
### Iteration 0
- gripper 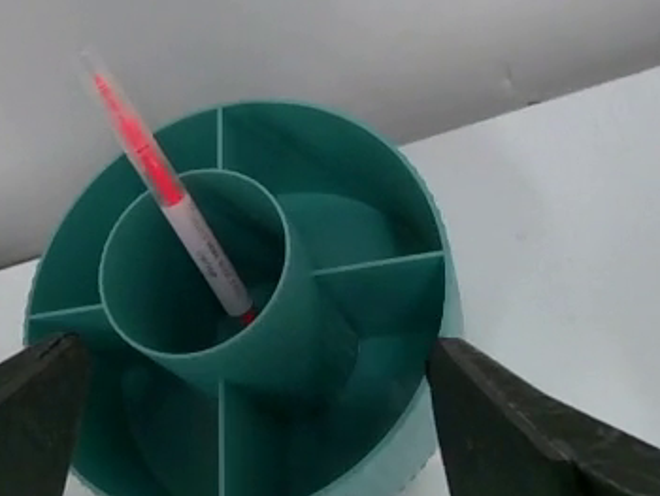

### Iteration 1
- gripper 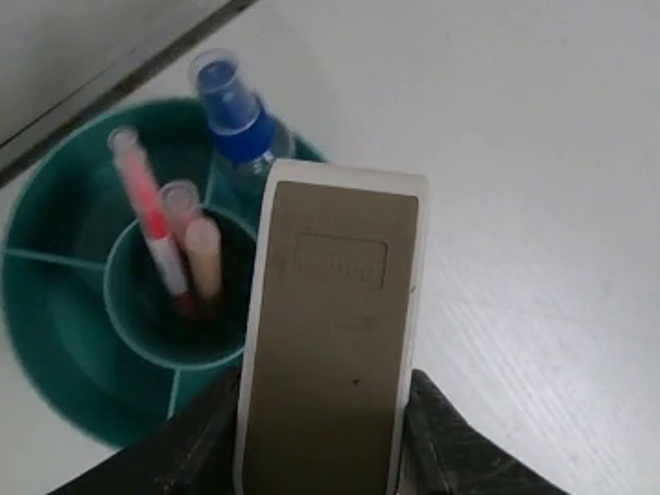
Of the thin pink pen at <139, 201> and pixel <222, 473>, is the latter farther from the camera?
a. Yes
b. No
b. No
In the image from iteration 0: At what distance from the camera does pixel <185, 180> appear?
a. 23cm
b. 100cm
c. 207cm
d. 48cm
a. 23cm
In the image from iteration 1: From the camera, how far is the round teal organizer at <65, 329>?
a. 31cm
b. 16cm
a. 31cm
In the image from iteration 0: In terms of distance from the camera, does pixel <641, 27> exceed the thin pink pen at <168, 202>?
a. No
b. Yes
b. Yes
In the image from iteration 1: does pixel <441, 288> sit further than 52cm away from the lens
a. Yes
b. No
b. No
